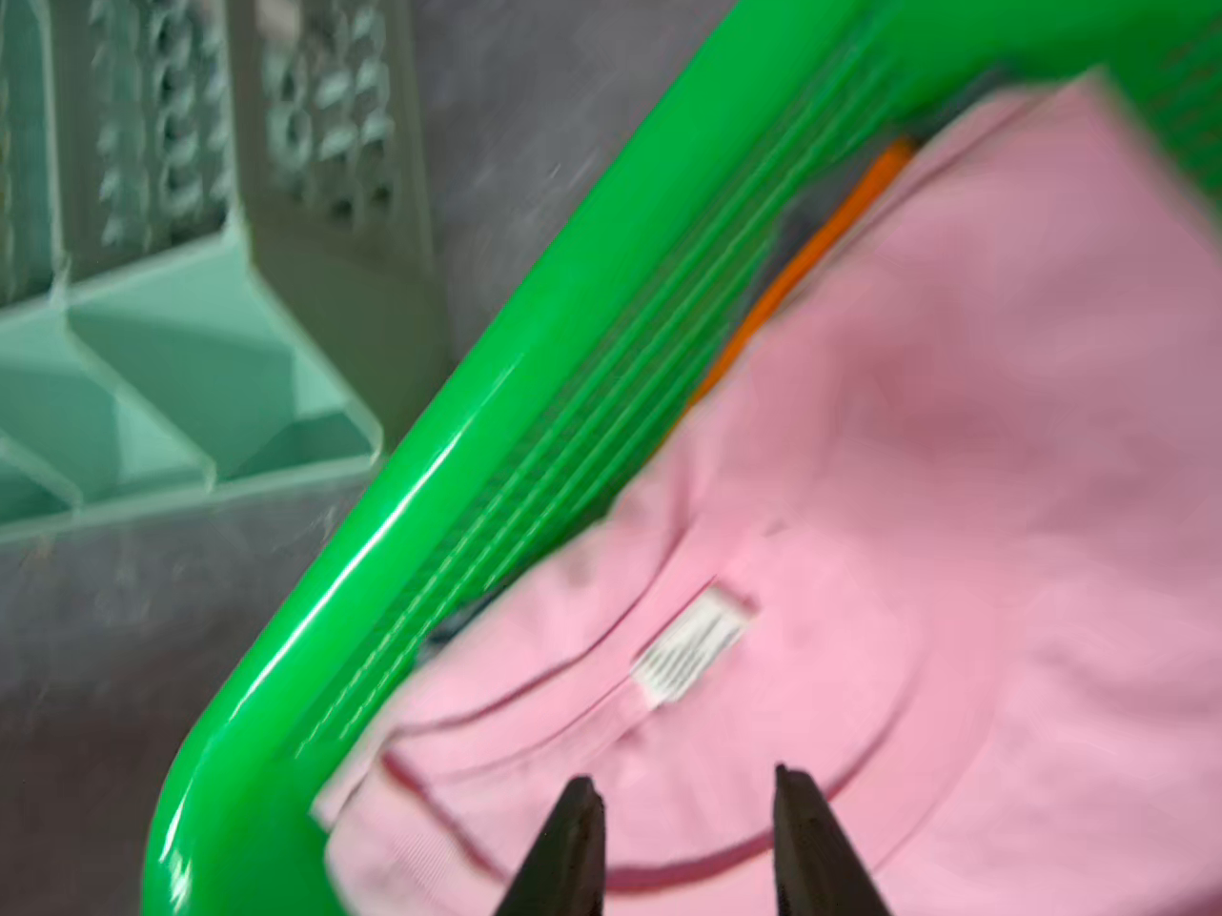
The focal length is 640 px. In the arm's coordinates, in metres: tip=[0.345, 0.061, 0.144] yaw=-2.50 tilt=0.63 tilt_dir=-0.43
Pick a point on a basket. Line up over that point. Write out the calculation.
Basket: pixel (109, 290)
Where the gripper would land: (783, 677)
Gap right in the image ≈ -0.210 m
Gap up in the image ≈ 0.107 m
Image right, in the arm's axes = (cos(yaw), sin(yaw)) = (cos(-2.50), sin(-2.50)) = (-0.801, -0.598)
Image up, in the arm's axes = (-sin(yaw), cos(yaw)) = (0.598, -0.801)
Move = gap right × image right + gap up × image up = -0.210 × (-0.801, -0.598) + 0.107 × (0.598, -0.801) = (0.232, 0.040) m
New position = tip + move = (0.345, 0.061) + (0.232, 0.040) = (0.577, 0.101) m
Distance to move = √(0.232² + 0.040²) = 0.235 m
Lined up before the move (within 0.02 m)? 0.235 ≥ 0.02, so no
